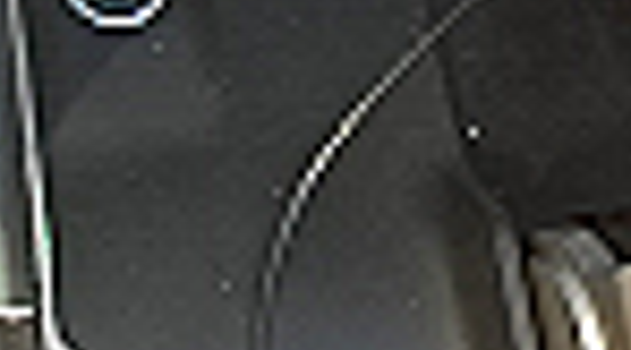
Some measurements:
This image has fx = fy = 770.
More than 60 cm between the camera and the point at [55, 81]? Yes or no? -> no
How far back from the lens is the point at [353, 81] (centimetres)? -> 44.8 cm
How much distance separates the camera from the point at [490, 140] (centimetres)? -> 47.3 cm
